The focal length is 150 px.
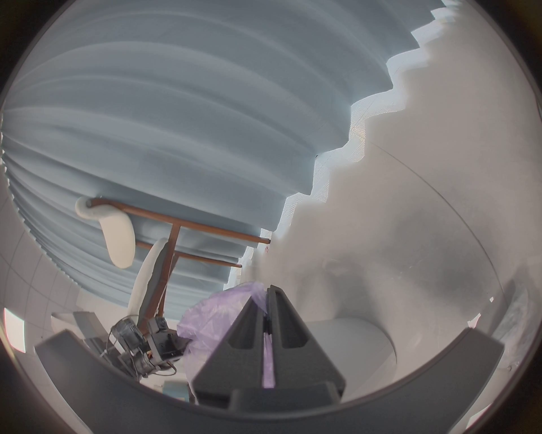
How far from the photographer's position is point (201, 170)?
42.1 centimetres

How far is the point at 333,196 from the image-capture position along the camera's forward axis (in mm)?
377

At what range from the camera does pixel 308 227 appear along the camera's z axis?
43.5cm

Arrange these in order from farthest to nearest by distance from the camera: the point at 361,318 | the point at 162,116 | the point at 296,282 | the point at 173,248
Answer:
the point at 173,248
the point at 296,282
the point at 162,116
the point at 361,318

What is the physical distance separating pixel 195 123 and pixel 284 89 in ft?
0.698

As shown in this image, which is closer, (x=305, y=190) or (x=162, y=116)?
(x=162, y=116)

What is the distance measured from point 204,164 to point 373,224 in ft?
1.562

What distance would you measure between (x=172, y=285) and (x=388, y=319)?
43.31 inches

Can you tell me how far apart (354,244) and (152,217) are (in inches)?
23.96

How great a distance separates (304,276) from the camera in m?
0.389

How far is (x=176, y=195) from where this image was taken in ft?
1.319

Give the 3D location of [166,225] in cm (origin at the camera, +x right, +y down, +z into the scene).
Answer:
(-46.2, 3.4, 57.3)

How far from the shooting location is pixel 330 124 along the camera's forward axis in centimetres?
30.1

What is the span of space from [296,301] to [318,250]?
0.528 ft

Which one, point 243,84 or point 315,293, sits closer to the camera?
point 243,84

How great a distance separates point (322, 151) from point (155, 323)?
597 mm

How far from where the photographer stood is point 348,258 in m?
0.288

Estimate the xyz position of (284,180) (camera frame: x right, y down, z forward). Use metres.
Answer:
(0.041, -0.103, 0.406)

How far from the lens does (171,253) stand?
0.474 m

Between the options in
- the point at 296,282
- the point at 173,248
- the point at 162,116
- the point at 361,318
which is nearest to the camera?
the point at 361,318

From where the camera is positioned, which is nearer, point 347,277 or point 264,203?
point 347,277

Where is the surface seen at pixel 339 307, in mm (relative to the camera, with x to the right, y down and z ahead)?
(148, 191, 263)

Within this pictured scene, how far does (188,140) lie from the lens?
0.283m
